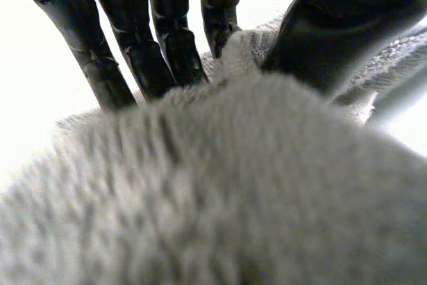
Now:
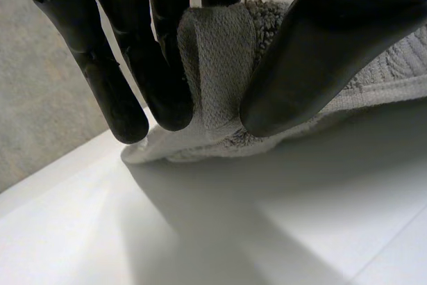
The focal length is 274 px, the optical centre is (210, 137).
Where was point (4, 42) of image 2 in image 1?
out of view
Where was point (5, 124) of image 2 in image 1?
out of view
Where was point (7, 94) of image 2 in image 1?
out of view
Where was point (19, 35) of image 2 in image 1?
out of view
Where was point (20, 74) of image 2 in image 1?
out of view
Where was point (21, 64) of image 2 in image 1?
out of view
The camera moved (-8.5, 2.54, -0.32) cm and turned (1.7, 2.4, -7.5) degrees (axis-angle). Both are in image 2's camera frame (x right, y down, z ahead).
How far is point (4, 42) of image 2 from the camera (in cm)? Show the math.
In image 1: out of view, so can't triangulate
Depth by eye: about 47.9 cm
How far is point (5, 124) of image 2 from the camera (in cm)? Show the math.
In image 1: out of view, so can't triangulate
Depth by eye: about 50.7 cm
